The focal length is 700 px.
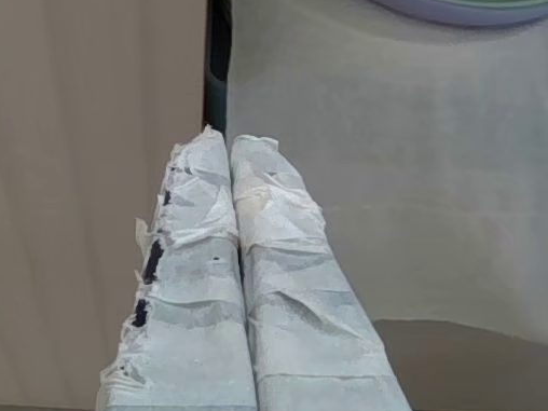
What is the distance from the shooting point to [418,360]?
0.655 meters

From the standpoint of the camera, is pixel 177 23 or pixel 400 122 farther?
pixel 400 122

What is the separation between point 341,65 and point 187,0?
0.411ft

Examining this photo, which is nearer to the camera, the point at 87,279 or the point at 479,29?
the point at 479,29

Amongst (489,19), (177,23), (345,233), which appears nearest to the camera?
(177,23)

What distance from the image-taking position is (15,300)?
0.512 metres

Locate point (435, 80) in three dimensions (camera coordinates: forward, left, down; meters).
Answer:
(0.421, -0.090, -0.072)

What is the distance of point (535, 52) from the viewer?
43.3cm

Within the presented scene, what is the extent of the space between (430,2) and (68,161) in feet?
0.739

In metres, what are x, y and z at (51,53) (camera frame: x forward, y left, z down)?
(0.332, 0.110, -0.075)

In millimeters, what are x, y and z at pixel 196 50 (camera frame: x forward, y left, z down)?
(337, 38, -75)

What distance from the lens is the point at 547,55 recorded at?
435mm

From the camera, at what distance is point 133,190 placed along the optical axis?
0.418m

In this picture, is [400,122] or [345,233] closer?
[400,122]

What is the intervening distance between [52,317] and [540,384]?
46.0cm

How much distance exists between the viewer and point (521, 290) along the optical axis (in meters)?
0.523

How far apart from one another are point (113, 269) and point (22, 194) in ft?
0.321

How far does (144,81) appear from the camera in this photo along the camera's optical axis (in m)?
0.350

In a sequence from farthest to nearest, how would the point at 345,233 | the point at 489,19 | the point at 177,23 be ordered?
the point at 345,233 > the point at 489,19 > the point at 177,23

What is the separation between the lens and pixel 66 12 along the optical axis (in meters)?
0.313

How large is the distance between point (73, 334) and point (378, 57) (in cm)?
32.6

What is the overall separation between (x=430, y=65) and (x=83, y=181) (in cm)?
21.3

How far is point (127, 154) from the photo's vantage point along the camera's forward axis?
15.42 inches
